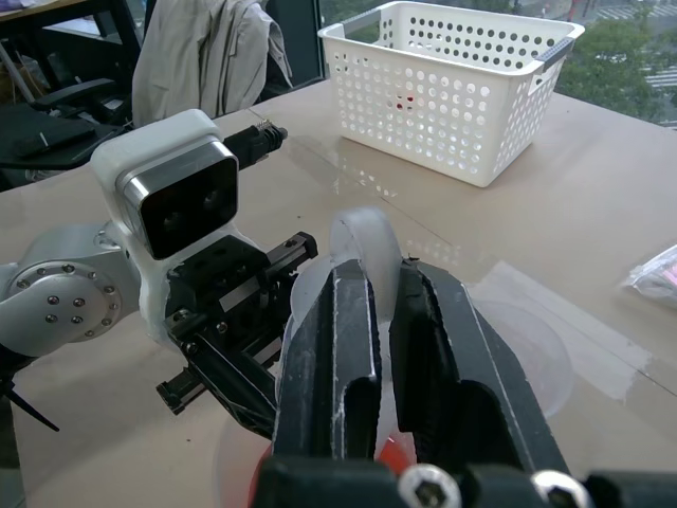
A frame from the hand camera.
The estimated depth of point (x=489, y=222) from the camera is 16.1 inches.
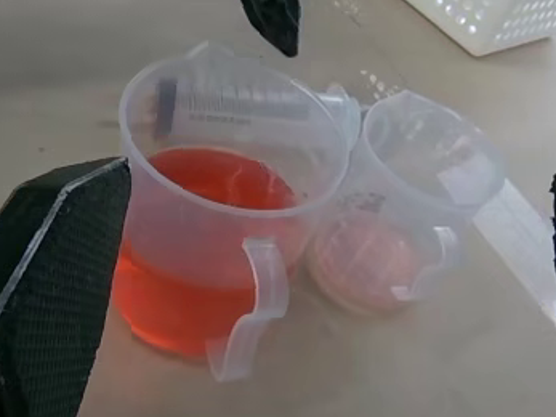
The estimated depth of point (x=281, y=28) from the camera is 13.1 inches.
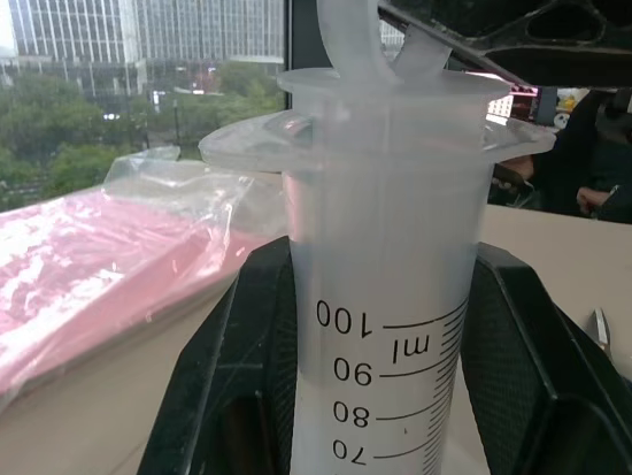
The estimated depth of point (x=128, y=193) from the camera is 17.4 inches.
